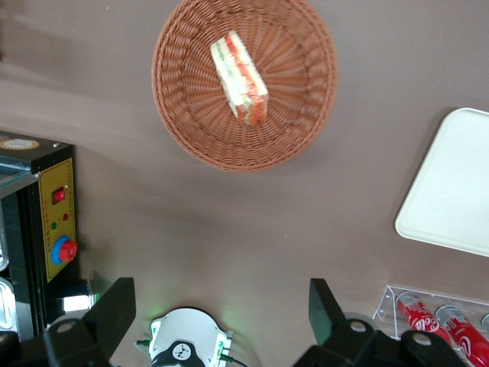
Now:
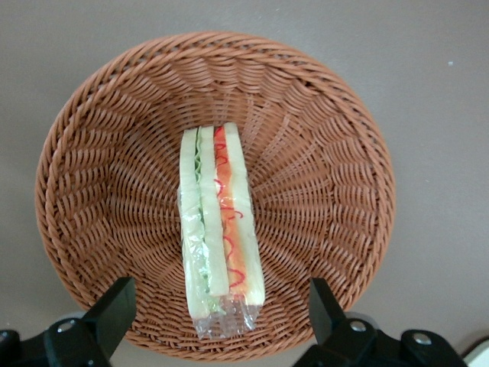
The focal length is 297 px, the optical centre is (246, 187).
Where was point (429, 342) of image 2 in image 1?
on the gripper
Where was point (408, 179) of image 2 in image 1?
[345, 25]
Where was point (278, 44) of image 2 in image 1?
out of view
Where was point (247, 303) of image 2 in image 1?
[259, 94]
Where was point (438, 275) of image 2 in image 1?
[392, 81]
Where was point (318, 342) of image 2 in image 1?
on the gripper
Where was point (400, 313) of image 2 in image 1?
[378, 115]
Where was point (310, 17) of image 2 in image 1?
out of view
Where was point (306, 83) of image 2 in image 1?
out of view
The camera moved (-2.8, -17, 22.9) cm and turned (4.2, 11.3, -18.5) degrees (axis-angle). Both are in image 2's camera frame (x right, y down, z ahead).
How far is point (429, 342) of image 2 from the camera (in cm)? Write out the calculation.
Same point in image 1: it moves with the camera, so can't triangulate
Estimated depth ≈ 9.2 cm
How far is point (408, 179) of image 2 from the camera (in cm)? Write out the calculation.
Same point in image 1: (345, 25)
Lens distortion: small
Corrected for the turn = (345, 25) rotated by (-4.2, -11.3, 18.5) degrees = (320, 87)
Shift in y = 87 - 179 = -92 px
Pixels from centre = 87 - 187 = -100 px
Depth = (focal length × move down - pixels from centre × move ahead) / shift = (297 × (-17) - (-100) × 22.9) / (-92) = (-5049 - (-2290)) / (-92) = -2759 / (-92) = 30.0 cm
